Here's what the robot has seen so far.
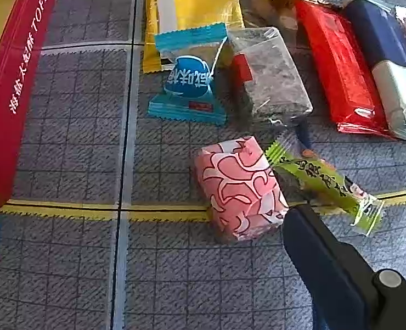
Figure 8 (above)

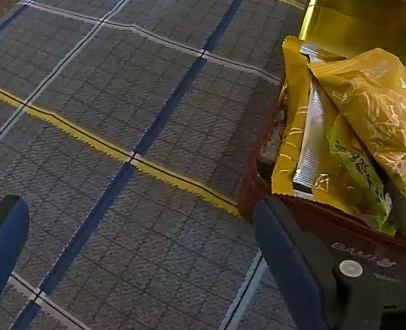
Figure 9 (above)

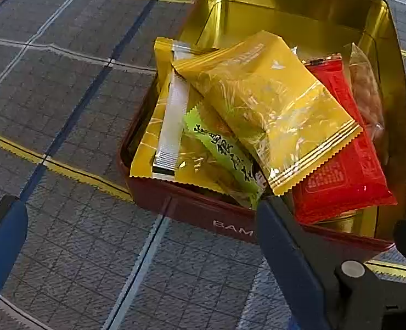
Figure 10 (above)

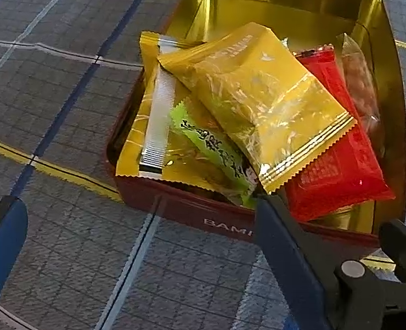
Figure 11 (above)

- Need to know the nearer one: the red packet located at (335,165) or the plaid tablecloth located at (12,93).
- The red packet
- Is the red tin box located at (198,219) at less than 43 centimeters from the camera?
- Yes
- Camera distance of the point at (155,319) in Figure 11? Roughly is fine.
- 18 centimeters
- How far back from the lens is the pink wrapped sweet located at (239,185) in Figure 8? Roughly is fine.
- 16 centimeters
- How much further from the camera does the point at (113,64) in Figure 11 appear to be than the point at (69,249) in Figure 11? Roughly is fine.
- 7 centimeters
